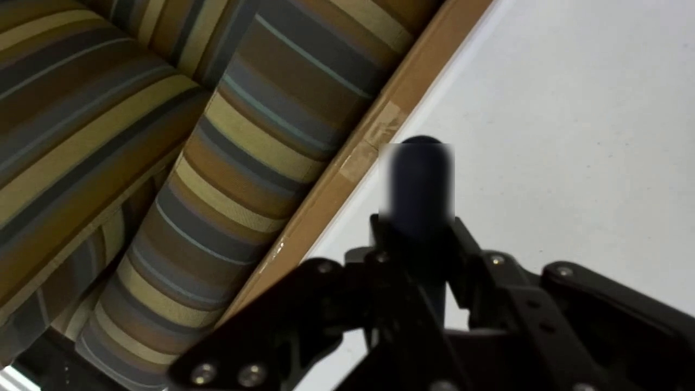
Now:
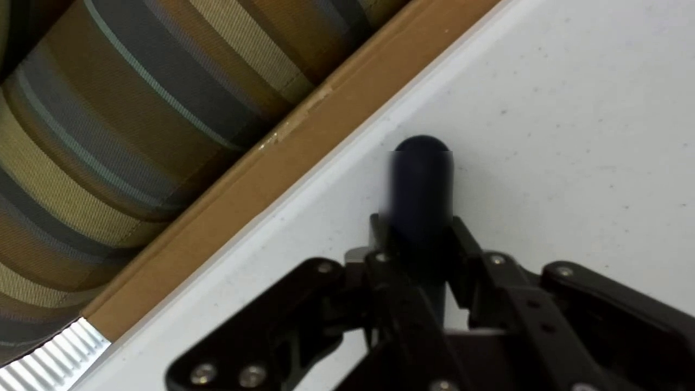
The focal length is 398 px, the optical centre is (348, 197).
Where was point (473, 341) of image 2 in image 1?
on the gripper
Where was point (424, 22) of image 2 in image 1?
[321, 197]
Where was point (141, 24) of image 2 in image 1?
[185, 217]
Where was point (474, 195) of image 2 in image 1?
hidden
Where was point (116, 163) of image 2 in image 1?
[188, 286]
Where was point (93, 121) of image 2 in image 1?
[172, 268]
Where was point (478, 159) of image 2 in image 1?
hidden
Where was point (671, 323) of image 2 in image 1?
on the gripper
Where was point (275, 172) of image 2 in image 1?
[265, 283]
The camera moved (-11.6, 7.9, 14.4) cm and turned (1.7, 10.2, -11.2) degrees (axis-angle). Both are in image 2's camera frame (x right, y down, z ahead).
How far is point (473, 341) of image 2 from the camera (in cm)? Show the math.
In image 1: it moves with the camera, so can't triangulate
Depth by eye ≈ 9.3 cm
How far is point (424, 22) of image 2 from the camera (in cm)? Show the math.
In image 1: (321, 197)
Lens distortion: small
With the camera's turn undone = (321, 197) rotated by (-1.7, -10.2, 11.2) degrees = (248, 196)
Shift in x = 248 − 424 = -176 px
Pixels from centre = 248 − 348 = -100 px
Depth = (focal length × move right − pixels from centre × move ahead) ÷ shift = (398 × (-11.6) − (-100) × 14.4) ÷ (-176) = (-4616.8 − (-1440)) ÷ (-176) = -3176.8 ÷ (-176) = 18.1 cm
